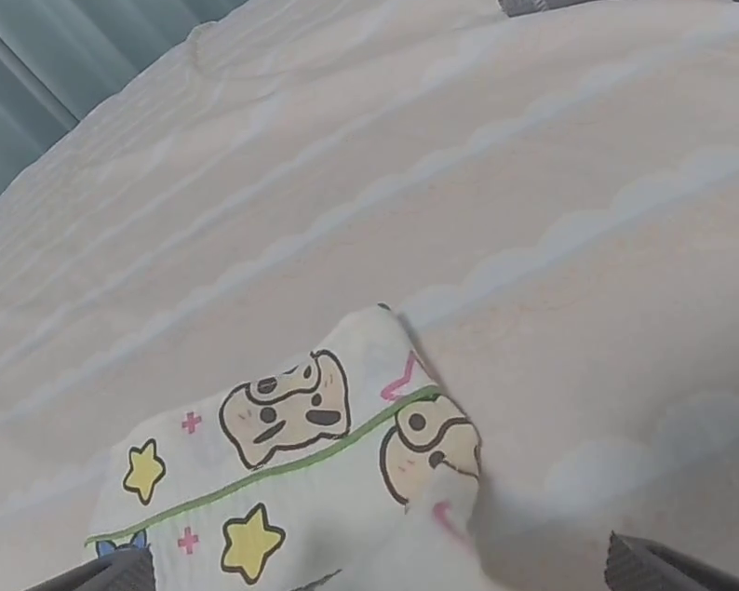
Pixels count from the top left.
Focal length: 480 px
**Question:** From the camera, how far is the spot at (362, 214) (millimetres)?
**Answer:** 218

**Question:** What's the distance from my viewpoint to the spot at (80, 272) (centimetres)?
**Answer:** 36.0

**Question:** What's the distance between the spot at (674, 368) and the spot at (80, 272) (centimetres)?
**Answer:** 40.4

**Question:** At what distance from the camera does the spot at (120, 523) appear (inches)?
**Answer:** 6.0

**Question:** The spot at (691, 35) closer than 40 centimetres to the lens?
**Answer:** Yes

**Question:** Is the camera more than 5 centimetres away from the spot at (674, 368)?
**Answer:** Yes

